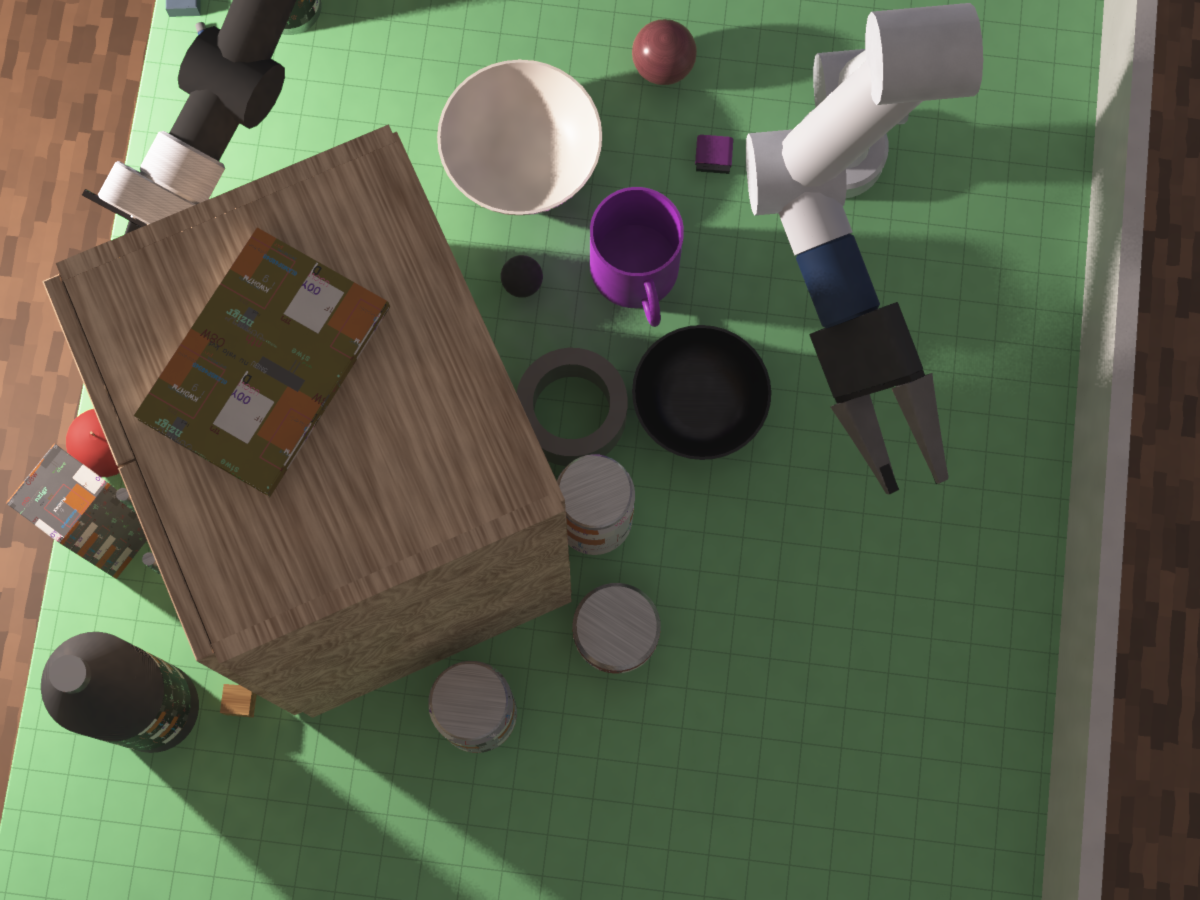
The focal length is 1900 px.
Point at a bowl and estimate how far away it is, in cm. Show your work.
Pixel: (701, 392)
Edge pixels: (632, 392), (770, 392)
Span in pixels = 770 - 632 = 138 px
True span: about 13.7 cm
Depth = focal length * true span / span in pixels = 1900 * 13.7 / 138 = 188.6 cm
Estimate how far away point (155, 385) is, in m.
1.412
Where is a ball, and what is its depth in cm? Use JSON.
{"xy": [521, 276], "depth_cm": 189.9}
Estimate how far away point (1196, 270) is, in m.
2.649
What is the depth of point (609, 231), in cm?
194.6
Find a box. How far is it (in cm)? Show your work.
Pixel: (80, 512)
Edge pixels: (60, 543), (106, 481)
Span in pixels = sqrt((106 - 60)^2 + (543 - 481)^2) = 77 px
True span: about 6.8 cm
Depth = focal length * true span / span in pixels = 1900 * 6.8 / 77 = 167.8 cm
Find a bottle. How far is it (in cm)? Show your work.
Pixel: (118, 693)
Edge pixels: (104, 740), (135, 646)
Span in pixels = sqrt((135 - 104)^2 + (740 - 646)^2) = 99 px
True span: about 8.3 cm
Depth = focal length * true span / span in pixels = 1900 * 8.3 / 99 = 159.3 cm
